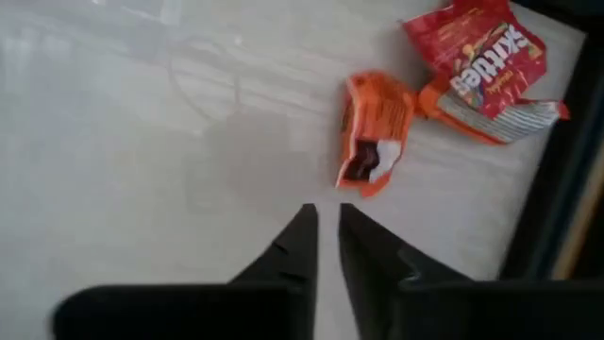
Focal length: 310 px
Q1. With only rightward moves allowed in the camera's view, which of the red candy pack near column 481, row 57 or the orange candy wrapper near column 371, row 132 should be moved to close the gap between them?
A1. The orange candy wrapper.

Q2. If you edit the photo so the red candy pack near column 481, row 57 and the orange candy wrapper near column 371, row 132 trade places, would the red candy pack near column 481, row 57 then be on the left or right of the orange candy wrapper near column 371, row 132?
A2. Left.

